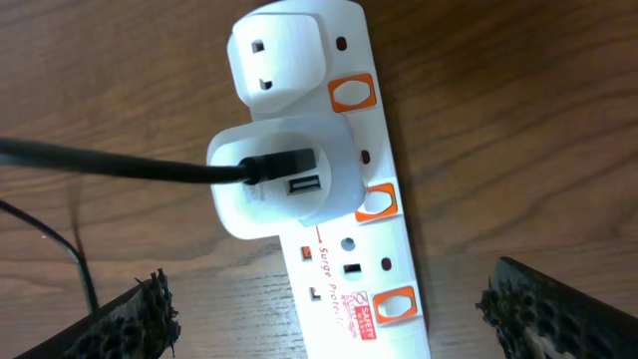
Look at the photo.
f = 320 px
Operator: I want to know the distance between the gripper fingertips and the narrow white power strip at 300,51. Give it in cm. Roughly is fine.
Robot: 11 cm
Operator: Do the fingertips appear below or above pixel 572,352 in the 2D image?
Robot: above
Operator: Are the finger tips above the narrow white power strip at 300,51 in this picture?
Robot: no
